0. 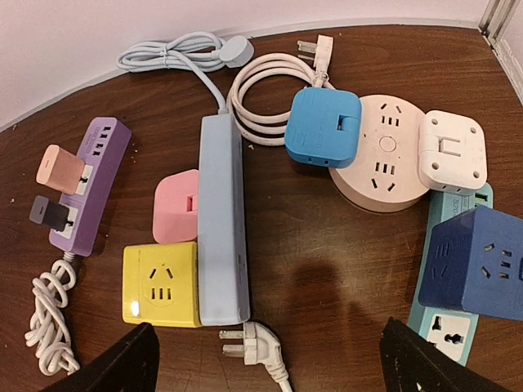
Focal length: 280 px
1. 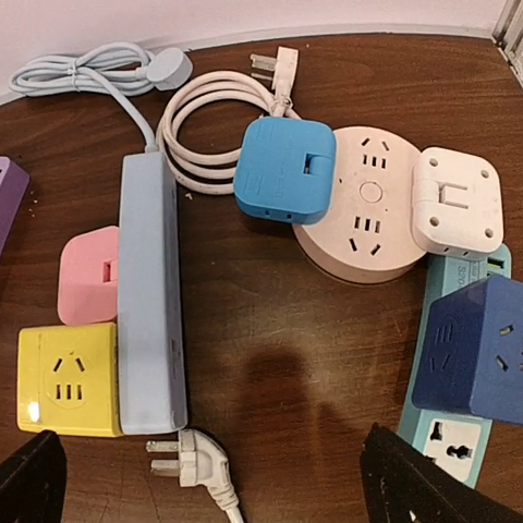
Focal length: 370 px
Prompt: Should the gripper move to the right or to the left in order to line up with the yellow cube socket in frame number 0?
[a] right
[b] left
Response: [b] left

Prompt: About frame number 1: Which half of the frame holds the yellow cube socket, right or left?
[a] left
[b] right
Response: [a] left

